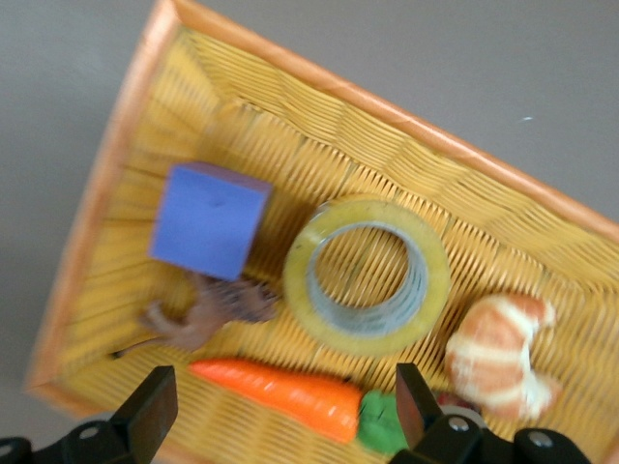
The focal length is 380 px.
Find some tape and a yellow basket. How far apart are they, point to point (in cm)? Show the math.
Tape: at (379, 329), depth ≈ 26.2 cm
Yellow basket: at (214, 94), depth ≈ 27.0 cm
Offset across the image ≈ 20.6 cm
Depth offset = 27.0 - 26.2 = 0.8 cm
Straight-line distance = √(offset across the image² + depth offset²) = √(20.6² + 0.8²) = 20.6 cm
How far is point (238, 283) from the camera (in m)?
0.278
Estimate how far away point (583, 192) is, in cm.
28.1
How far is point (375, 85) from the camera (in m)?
0.275
